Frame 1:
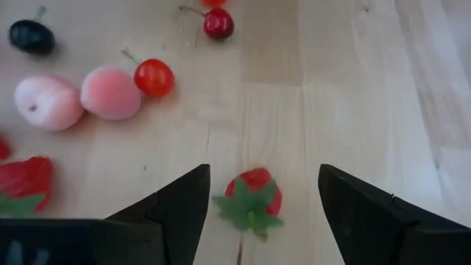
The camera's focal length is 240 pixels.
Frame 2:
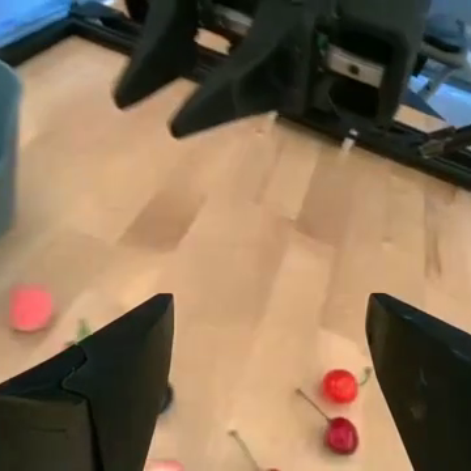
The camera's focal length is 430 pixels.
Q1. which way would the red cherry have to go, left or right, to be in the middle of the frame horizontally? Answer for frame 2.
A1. Left

